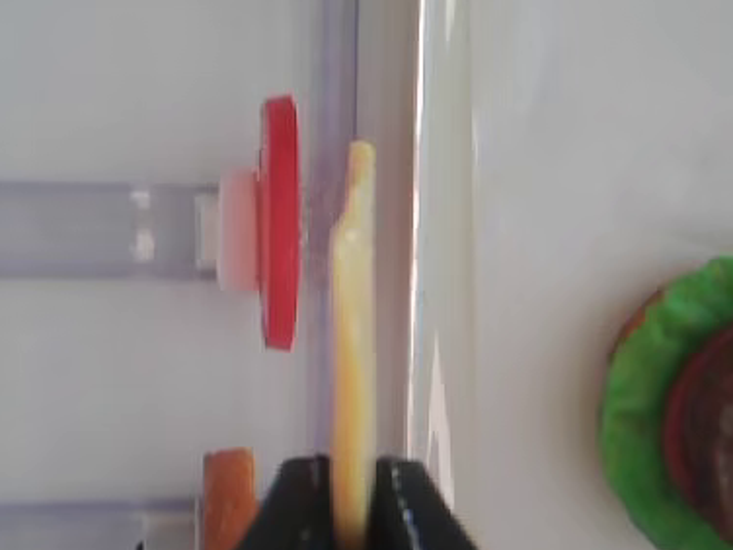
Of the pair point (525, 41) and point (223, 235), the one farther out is point (525, 41).
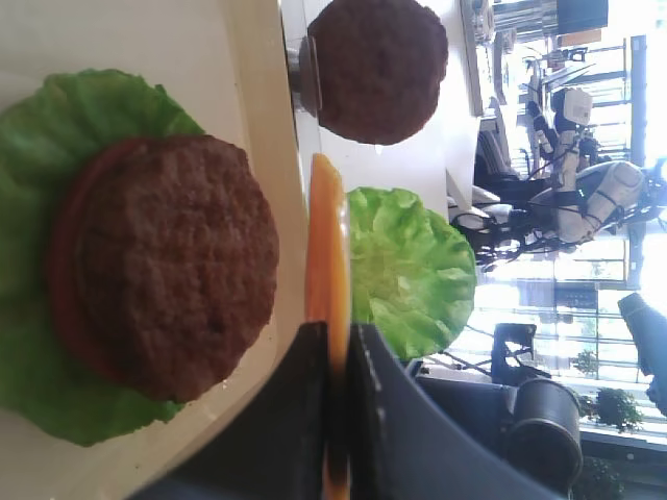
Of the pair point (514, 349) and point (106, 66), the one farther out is point (514, 349).
